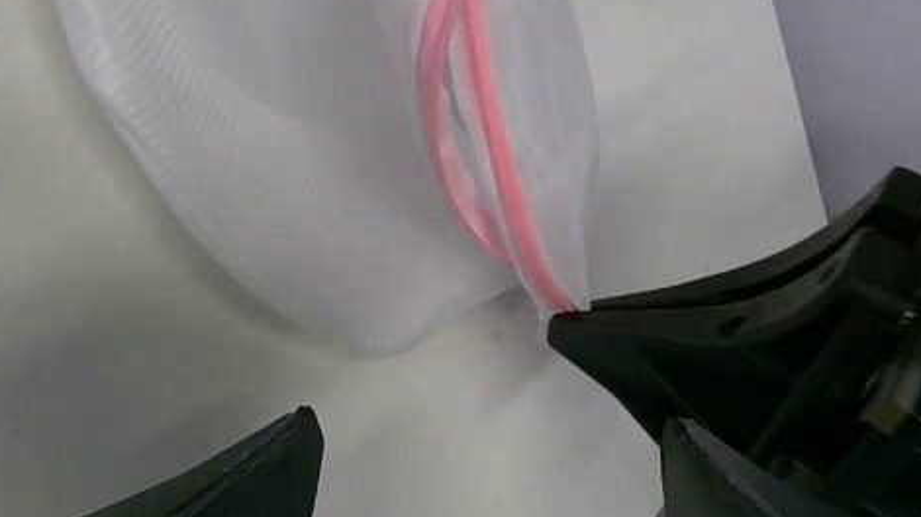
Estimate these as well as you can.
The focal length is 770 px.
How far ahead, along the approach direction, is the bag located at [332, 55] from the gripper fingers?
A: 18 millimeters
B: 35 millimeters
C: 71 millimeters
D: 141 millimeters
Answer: D: 141 millimeters
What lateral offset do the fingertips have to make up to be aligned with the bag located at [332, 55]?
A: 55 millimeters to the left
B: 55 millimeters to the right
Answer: A: 55 millimeters to the left
